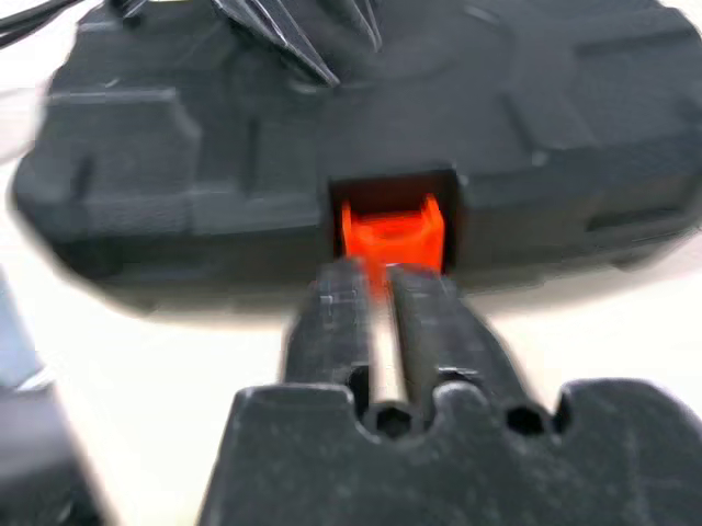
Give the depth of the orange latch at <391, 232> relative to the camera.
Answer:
131 millimetres
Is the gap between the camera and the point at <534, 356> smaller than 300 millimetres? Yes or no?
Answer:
yes
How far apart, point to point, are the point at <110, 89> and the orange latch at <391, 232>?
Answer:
105 millimetres
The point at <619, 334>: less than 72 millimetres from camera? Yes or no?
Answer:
no
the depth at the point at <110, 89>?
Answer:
144 millimetres
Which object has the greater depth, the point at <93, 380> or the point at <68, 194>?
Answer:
the point at <93, 380>
